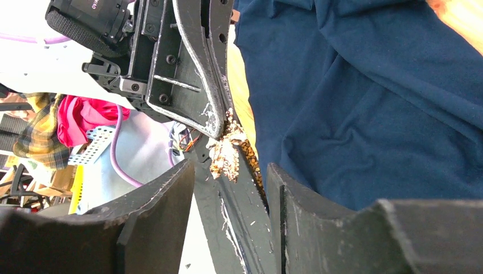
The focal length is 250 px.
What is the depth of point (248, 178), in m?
0.36
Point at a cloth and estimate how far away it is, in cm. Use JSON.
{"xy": [364, 75], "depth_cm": 28.9}
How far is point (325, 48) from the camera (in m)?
0.34
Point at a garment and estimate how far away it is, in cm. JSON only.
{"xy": [37, 145], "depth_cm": 64.2}
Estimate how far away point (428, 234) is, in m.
0.03
